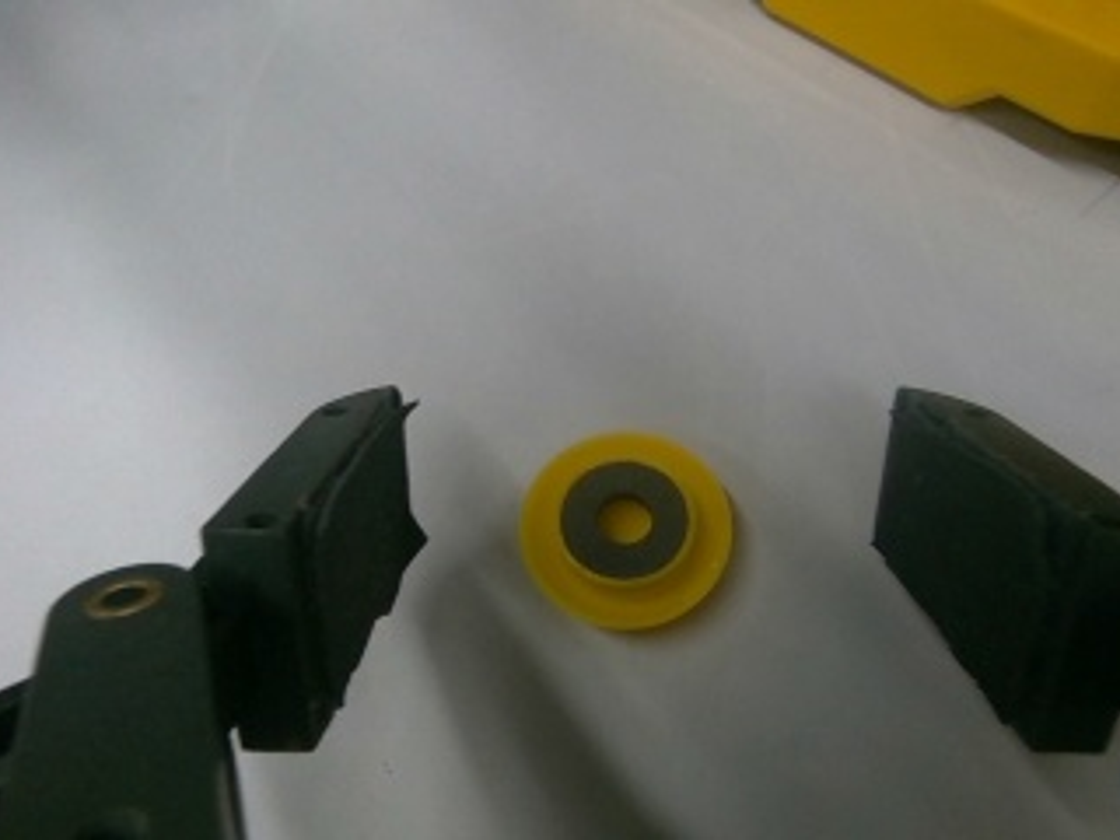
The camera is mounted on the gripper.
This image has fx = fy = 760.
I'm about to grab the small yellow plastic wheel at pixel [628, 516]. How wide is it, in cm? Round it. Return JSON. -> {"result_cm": 3}
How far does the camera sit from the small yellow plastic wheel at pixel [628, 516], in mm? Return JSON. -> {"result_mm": 107}
